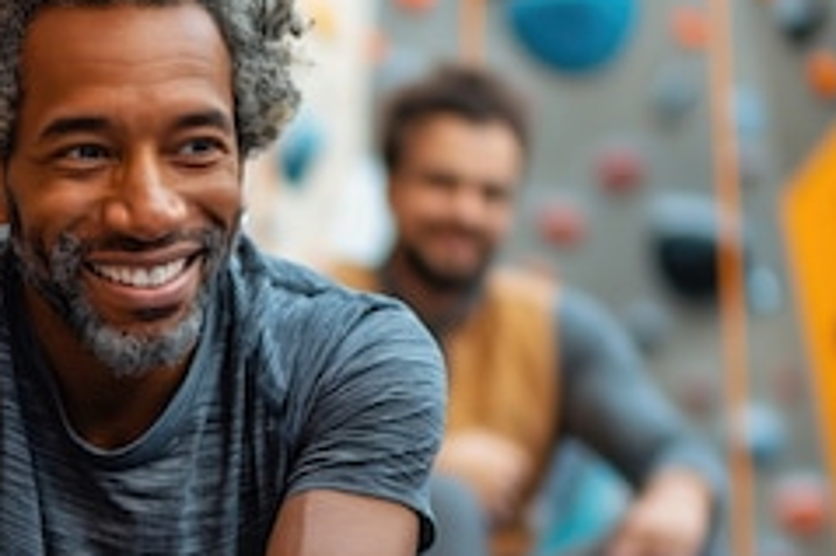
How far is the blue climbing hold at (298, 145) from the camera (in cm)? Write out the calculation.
Endpoints: (318, 119), (282, 180)
Actual size: about 9.9 cm
Size in the image = sqrt((318 - 282)^2 + (180 - 119)^2) = 71 px
Focal length: about 2650 px
Depth = focal length * actual size / size in the image = 2650 * 9.9 / 71 = 369.5 cm
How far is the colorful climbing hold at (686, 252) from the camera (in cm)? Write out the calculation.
Endpoints: (682, 191), (681, 296)
Actual size: about 15.4 cm
Size in the image = sqrt((682 - 681)^2 + (296 - 191)^2) = 105 px
Depth = focal length * actual size / size in the image = 2650 * 15.4 / 105 = 388.7 cm
